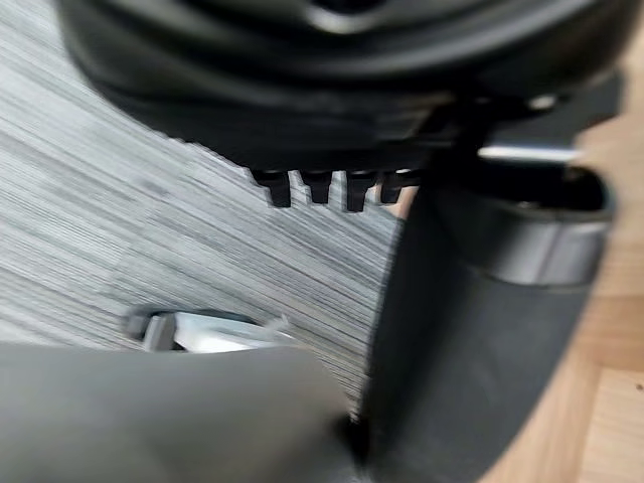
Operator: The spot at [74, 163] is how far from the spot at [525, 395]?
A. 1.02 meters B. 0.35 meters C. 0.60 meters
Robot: C.
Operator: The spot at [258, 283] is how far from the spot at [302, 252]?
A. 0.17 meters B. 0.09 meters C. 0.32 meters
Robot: B.
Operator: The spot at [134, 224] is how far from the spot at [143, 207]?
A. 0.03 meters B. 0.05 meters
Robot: A.
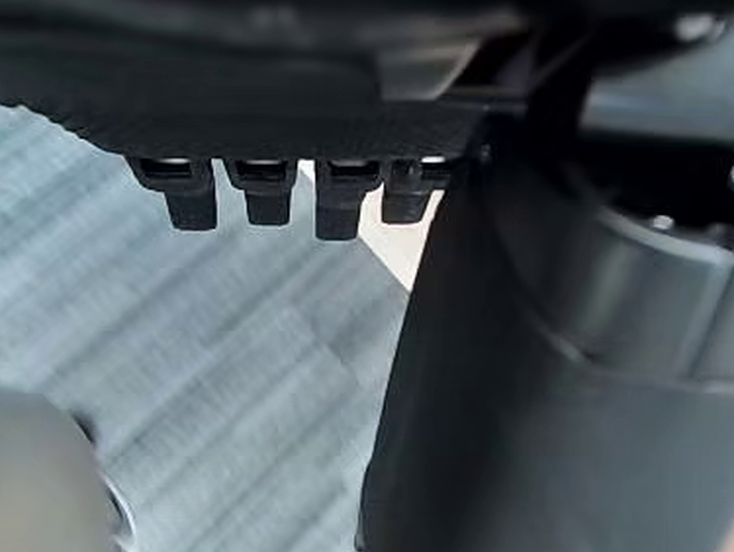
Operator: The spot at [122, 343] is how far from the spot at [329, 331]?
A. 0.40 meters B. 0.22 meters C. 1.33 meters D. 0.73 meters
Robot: B.
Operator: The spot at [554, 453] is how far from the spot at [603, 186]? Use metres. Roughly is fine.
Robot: 0.02 meters
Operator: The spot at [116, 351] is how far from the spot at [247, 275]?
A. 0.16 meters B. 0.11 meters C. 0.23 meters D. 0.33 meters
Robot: A.
